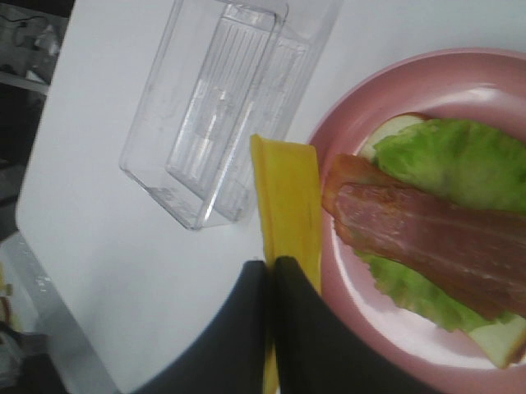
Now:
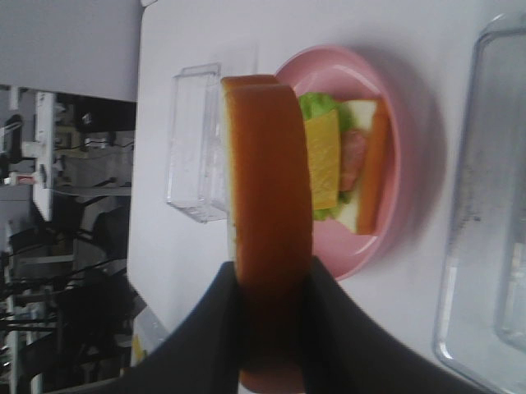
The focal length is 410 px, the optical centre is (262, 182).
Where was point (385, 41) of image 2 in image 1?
out of view
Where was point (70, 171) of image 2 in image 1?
out of view
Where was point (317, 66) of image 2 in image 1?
[483, 77]
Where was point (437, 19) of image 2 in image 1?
out of view
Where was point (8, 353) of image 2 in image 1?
out of view
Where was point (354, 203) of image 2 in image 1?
[518, 327]
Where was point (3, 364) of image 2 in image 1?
out of view
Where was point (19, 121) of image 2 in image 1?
out of view
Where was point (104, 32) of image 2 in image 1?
out of view
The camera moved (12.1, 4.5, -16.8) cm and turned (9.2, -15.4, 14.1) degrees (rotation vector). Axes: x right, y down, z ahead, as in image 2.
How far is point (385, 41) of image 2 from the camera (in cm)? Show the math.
Match in image 1: out of view, so can't triangulate
Estimated depth ≈ 33.8 cm
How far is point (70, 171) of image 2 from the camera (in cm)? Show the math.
Match in image 1: out of view, so can't triangulate
Estimated depth ≈ 472.6 cm
